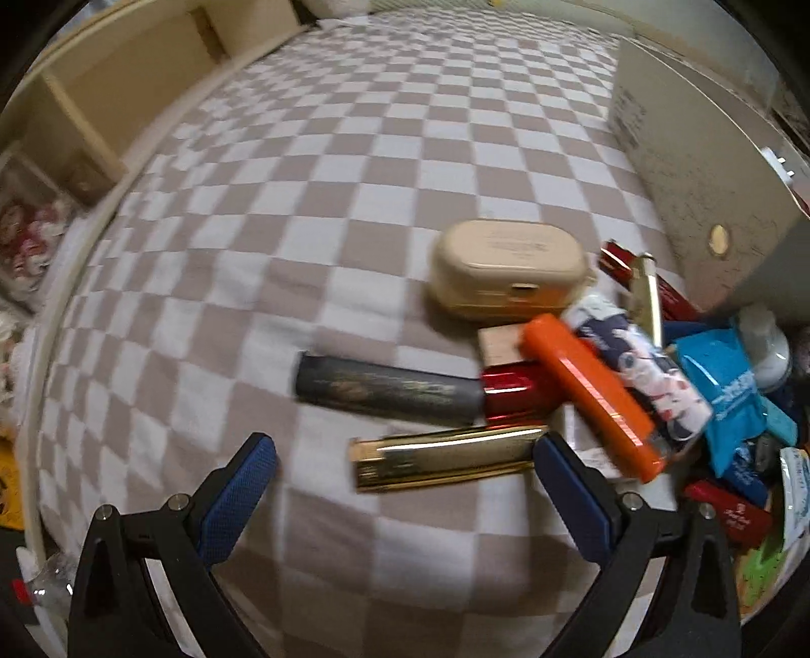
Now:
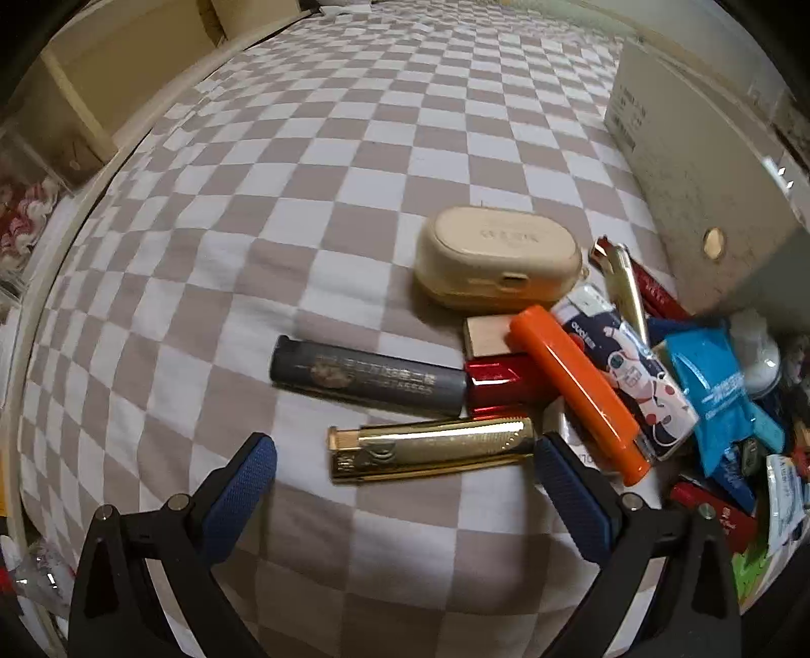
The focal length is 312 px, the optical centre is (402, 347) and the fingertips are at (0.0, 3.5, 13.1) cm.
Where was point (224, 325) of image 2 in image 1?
[244, 342]
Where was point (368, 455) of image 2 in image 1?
[390, 464]
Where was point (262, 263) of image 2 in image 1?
[278, 281]
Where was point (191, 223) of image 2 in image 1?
[206, 243]
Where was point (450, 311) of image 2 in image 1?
[463, 322]
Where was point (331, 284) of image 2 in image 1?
[347, 300]
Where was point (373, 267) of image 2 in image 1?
[387, 282]
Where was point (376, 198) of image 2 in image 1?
[387, 213]
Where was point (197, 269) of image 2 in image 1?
[215, 288]
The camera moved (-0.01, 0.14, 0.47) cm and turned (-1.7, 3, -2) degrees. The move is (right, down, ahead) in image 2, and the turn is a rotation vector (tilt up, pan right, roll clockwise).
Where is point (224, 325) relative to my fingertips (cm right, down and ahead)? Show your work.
Match in image 1: (244, 342)
Lens distortion: too large to triangulate
Estimated depth ≈ 14.2 cm
Right of the camera ≈ -9.2 cm
Down from the camera ≈ -1.1 cm
From the fingertips = (right, down, depth) − fingertips = (-9.2, -1.1, 14.2) − (0.0, 3.5, 13.1) = (-9.2, -4.6, 1.1) cm
Is that point where the fingertips would close? no
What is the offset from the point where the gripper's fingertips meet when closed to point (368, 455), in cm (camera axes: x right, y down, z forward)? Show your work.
Match in image 1: (390, 464)
Lens distortion: small
Without the rotation = (390, 464) rotated by (1.7, -3, 2) degrees = (370, 453)
Parallax in x = 370 − 368 = 2 px, too small to triangulate
Estimated depth ≈ 11.0 cm
Right of the camera ≈ -1.3 cm
Down from the camera ≈ 4.0 cm
From the fingertips = (right, down, depth) − fingertips = (-1.3, 4.0, 11.0) − (0.0, 3.5, 13.1) = (-1.3, 0.5, -2.1) cm
Is that point where the fingertips would close? yes
